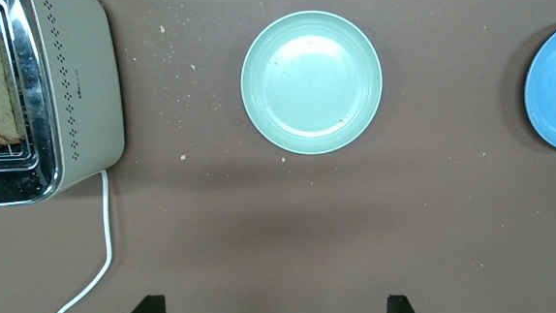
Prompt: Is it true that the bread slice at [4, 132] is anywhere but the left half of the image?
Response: no

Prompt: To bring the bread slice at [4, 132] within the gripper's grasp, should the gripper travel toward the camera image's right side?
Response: no

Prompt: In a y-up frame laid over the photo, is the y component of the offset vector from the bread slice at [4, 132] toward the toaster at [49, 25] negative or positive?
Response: positive

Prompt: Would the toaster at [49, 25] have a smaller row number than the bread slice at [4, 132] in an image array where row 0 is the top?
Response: yes

